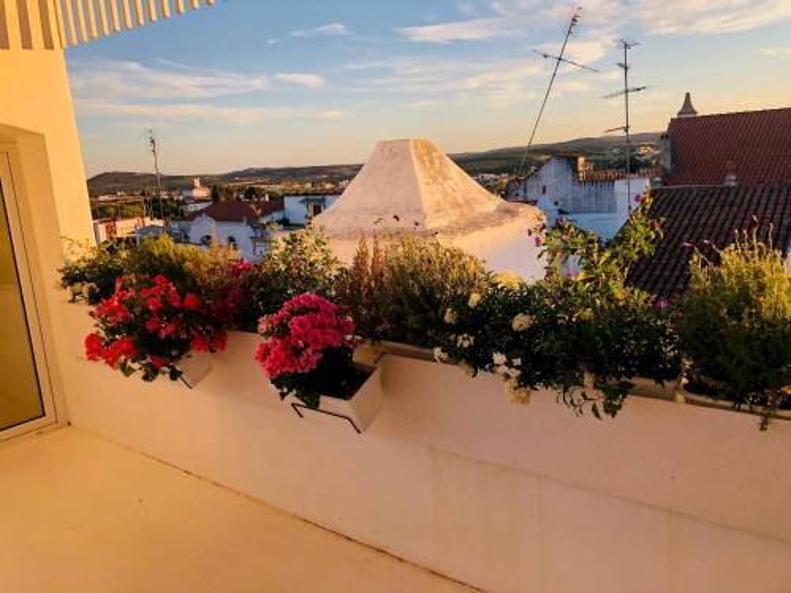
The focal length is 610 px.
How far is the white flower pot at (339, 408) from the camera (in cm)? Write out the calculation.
Edge pixels: (289, 401), (382, 401)
Real span ≈ 32.5 cm
Apparent span = 382 − 289 = 93 px
Depth = focal length × real span / apparent span = 610 × 32.5 / 93 = 213.2 cm
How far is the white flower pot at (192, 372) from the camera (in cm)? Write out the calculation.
Edge pixels: (193, 352), (193, 388)
Real span ≈ 16.8 cm
Apparent span = 388 − 352 = 36 px
Depth = focal length × real span / apparent span = 610 × 16.8 / 36 = 284.7 cm
